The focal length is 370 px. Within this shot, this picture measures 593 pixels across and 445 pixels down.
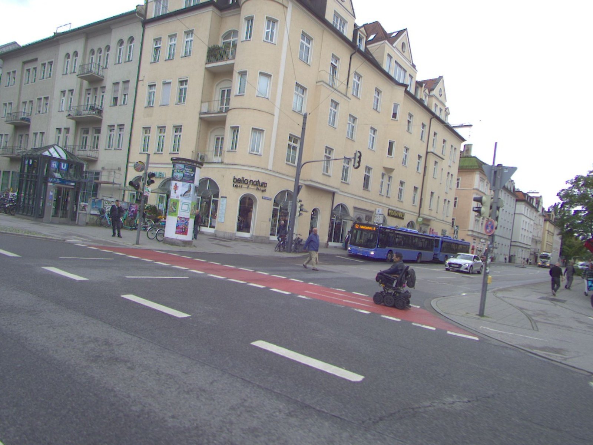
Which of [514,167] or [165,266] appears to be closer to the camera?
[514,167]

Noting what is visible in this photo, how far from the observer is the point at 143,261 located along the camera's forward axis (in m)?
11.0

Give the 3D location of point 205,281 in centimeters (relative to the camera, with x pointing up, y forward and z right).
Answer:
(-142, 912, -228)

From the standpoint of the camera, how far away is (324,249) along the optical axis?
30.6m

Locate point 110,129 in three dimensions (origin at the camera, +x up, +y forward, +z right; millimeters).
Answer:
(8527, 35361, -17834)

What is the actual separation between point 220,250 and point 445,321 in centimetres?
1250

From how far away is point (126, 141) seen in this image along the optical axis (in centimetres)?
3355

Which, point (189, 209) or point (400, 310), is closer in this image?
point (400, 310)

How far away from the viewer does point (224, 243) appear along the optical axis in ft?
73.4

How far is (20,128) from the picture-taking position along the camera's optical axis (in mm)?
45353

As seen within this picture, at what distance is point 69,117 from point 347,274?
3551cm

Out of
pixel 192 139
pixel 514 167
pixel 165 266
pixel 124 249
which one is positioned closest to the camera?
pixel 514 167

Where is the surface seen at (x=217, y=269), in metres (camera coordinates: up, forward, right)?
(-1.43, 11.63, -2.52)

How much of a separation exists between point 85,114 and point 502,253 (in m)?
80.3

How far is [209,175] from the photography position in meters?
26.8

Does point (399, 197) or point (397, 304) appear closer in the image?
point (397, 304)

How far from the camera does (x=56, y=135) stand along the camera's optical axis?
40.3 meters

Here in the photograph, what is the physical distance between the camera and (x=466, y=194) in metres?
63.0

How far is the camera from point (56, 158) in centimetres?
2025

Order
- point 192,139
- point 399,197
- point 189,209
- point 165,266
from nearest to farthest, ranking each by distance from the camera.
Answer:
1. point 165,266
2. point 189,209
3. point 192,139
4. point 399,197

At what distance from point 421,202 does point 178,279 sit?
41.7 m

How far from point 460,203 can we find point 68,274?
65331 mm

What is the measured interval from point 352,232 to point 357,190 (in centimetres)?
635
